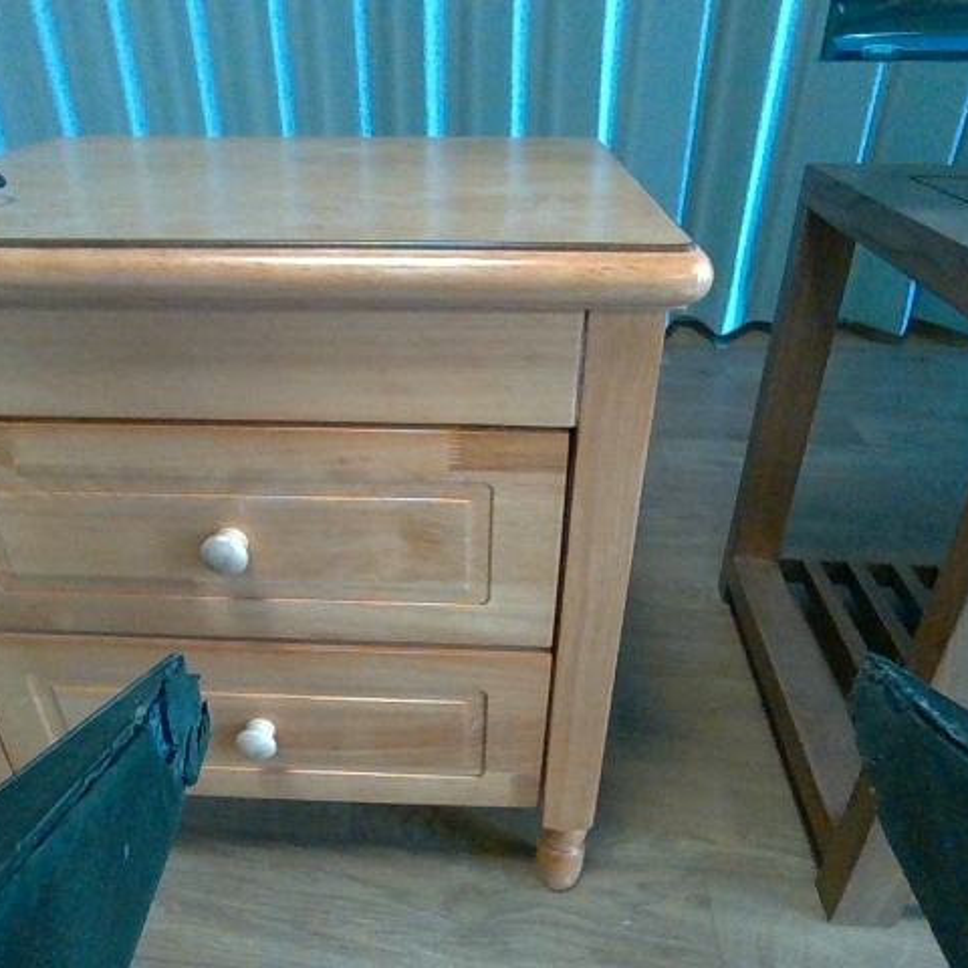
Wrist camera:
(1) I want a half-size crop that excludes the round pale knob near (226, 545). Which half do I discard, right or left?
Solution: left
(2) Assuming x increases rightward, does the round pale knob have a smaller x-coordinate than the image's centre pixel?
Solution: yes
